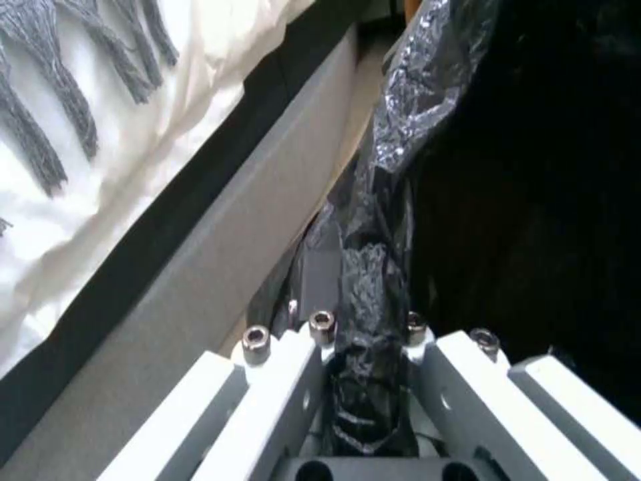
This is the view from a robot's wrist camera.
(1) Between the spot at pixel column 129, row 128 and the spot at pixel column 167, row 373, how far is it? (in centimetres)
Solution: 26.8 cm.
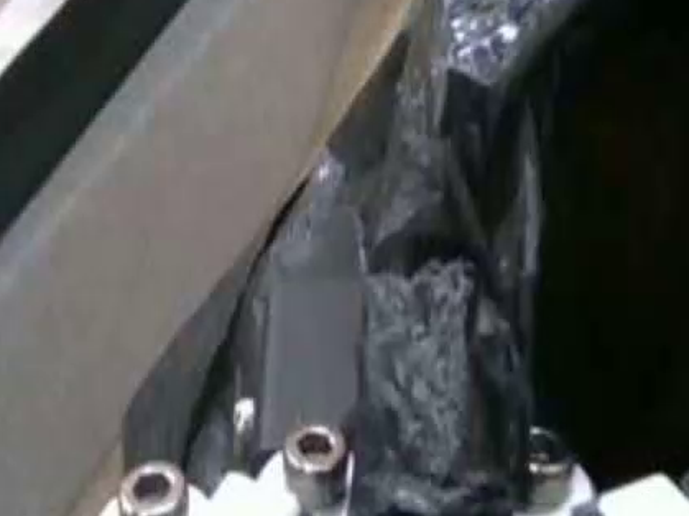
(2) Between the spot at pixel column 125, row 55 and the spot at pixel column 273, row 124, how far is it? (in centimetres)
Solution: 17.9 cm.
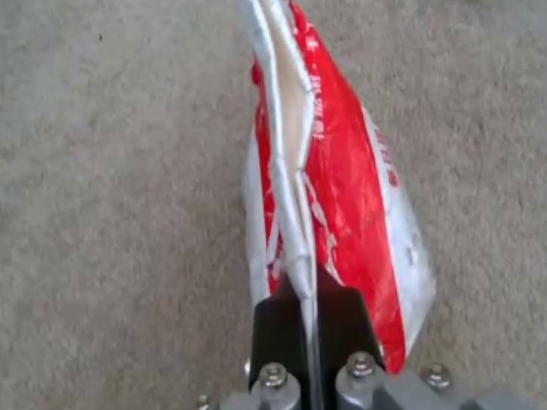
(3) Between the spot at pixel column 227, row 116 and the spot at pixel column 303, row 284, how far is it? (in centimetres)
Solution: 11.5 cm.
